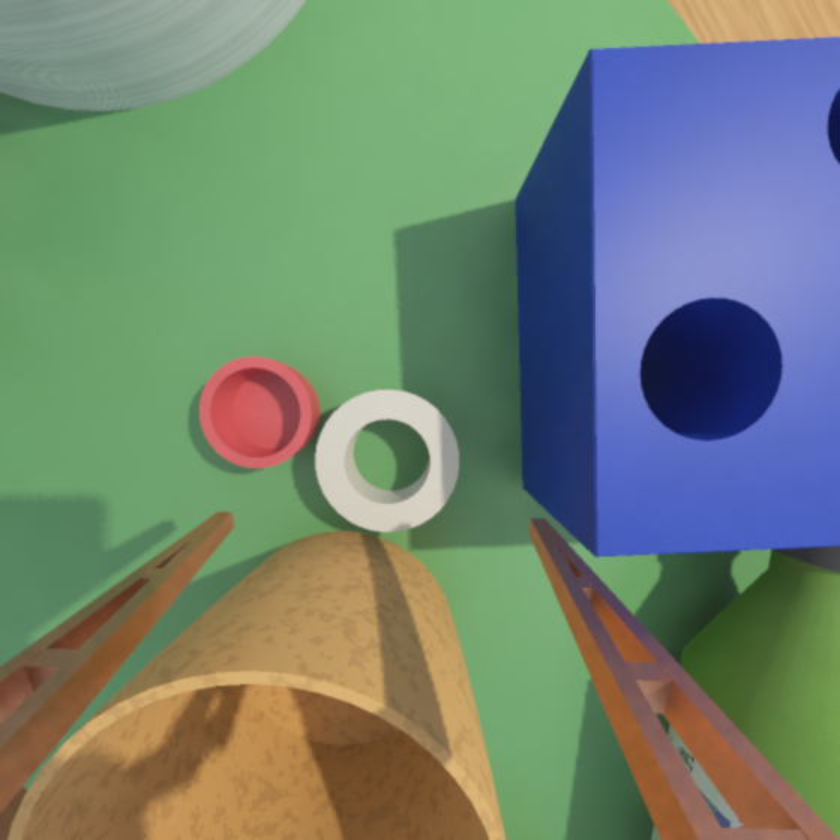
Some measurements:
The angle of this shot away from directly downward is 4 deg.
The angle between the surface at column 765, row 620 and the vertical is 7 deg.
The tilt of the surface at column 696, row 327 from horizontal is 90 deg.
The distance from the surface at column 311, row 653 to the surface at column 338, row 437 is 7.3 cm.
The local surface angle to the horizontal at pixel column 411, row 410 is 0 deg.
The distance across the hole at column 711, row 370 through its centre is 3.4 cm.
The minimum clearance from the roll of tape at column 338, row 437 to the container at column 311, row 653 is 0.8 cm.
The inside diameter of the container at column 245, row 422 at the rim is 3.3 cm.
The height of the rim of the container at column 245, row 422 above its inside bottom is 1.5 cm.
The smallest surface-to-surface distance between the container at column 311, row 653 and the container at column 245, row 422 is 3.3 cm.
